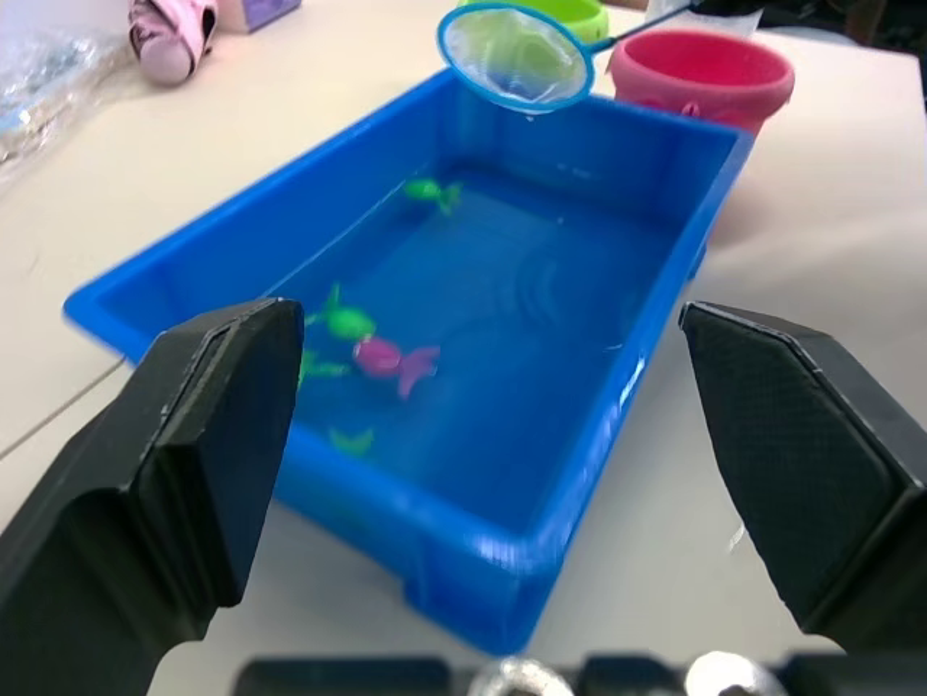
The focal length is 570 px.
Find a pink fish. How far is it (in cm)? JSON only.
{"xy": [378, 355], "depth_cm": 25.7}
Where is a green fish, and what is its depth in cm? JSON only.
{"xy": [345, 322], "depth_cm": 27.5}
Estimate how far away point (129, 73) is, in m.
0.532
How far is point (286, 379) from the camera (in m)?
0.087
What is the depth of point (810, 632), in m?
0.068
